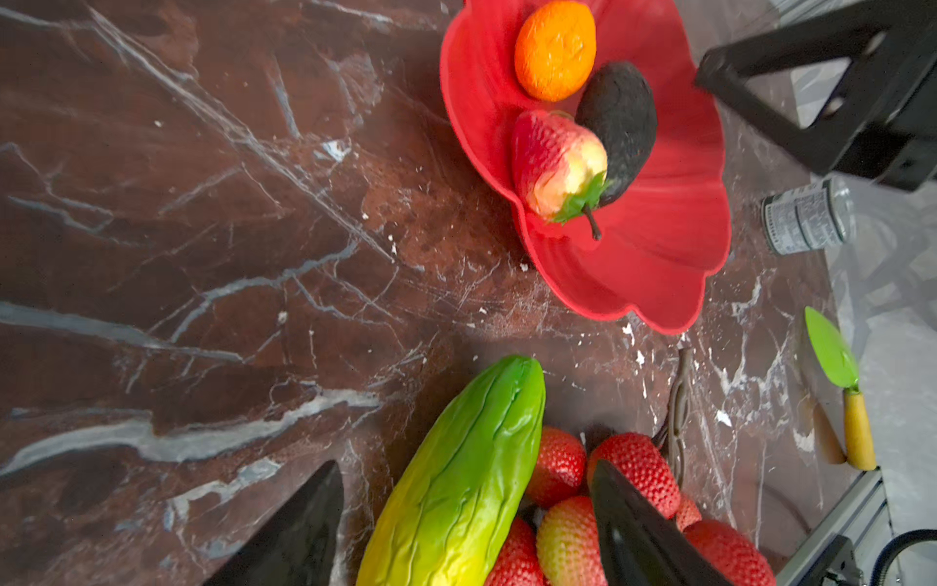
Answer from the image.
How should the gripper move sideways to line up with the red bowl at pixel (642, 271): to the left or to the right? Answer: right
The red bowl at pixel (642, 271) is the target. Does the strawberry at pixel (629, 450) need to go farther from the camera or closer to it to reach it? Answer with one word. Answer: farther
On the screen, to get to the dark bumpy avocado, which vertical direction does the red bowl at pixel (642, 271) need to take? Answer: up
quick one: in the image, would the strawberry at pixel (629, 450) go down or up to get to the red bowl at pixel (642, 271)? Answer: up
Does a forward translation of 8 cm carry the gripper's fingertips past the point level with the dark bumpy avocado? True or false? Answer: False
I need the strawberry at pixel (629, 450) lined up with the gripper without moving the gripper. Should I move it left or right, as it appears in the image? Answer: left
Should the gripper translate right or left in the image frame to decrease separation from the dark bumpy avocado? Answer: right
